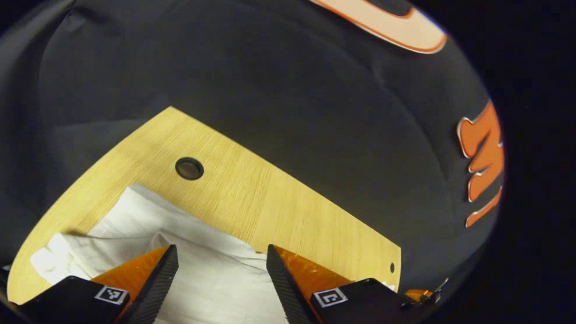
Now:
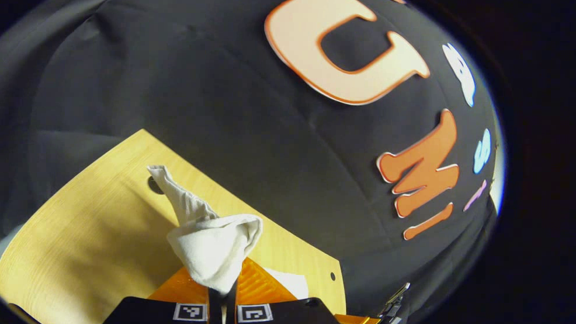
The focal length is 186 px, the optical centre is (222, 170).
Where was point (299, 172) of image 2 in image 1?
[369, 143]
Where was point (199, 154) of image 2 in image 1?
[241, 127]
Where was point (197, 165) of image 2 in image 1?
[242, 141]
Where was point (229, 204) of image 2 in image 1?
[282, 185]
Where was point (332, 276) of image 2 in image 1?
[392, 267]
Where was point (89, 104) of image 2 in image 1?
[99, 90]
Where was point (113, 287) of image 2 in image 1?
hidden
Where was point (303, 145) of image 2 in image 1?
[370, 107]
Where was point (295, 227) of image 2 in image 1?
[361, 212]
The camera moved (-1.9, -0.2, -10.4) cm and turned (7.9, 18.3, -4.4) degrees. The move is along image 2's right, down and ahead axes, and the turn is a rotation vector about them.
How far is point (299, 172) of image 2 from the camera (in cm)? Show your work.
Same point in image 1: (369, 143)
Lens distortion: too large to triangulate
Depth: about 46.4 cm
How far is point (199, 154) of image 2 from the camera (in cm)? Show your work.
Same point in image 1: (241, 127)
Lens distortion: too large to triangulate
Depth: about 51.6 cm
